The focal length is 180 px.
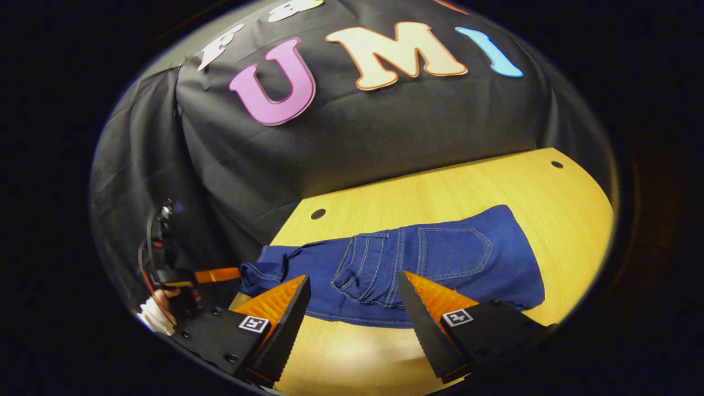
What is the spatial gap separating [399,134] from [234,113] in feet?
1.928

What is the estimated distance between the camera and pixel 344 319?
223 millimetres

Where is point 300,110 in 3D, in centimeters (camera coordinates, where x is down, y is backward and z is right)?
(-32.8, -47.2, -15.9)

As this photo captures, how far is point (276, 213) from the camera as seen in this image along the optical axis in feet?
2.497

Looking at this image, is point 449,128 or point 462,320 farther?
point 449,128

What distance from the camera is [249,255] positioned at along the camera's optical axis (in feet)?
2.632

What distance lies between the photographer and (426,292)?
10.7cm

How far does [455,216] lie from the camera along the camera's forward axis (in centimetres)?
35.5

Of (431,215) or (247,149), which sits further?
(247,149)

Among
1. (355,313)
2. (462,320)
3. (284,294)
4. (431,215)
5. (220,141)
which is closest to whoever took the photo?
(462,320)

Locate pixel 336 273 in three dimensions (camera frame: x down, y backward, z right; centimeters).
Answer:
(15.3, -31.5, -2.8)

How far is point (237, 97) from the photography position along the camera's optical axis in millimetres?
416

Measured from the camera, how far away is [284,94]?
435 millimetres

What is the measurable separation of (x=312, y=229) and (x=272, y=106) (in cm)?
47.2

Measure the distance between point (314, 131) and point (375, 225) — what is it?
1.236 ft

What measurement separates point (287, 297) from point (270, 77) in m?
0.642

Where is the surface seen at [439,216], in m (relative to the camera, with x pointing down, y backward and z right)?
(0.037, -0.376, 0.202)

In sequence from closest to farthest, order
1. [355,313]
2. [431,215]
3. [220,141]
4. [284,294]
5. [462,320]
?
[462,320] < [284,294] < [355,313] < [431,215] < [220,141]

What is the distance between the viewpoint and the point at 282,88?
0.420m

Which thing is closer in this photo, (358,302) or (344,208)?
(358,302)

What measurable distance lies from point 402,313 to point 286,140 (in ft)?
2.024

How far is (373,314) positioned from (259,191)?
0.685 m

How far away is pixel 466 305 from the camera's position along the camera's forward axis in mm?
78
